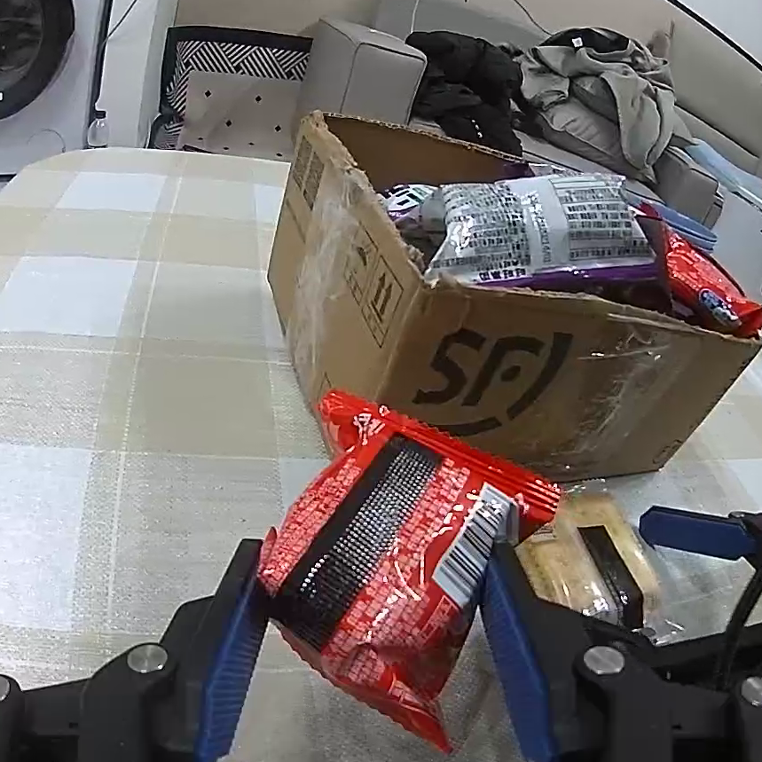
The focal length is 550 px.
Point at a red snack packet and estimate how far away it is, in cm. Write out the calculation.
Position in the image: (393, 568)
Opposite edges: (283, 520), (476, 606)
Span in pixels = √((476 − 283)² + (606 − 520)²) = 211 px
Real span ≈ 4.5 cm
Depth = focal length × real span ÷ span in pixels = 550 × 4.5 ÷ 211 = 11.7 cm
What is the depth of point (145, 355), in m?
0.294
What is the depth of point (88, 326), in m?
0.298
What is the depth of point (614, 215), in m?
0.191
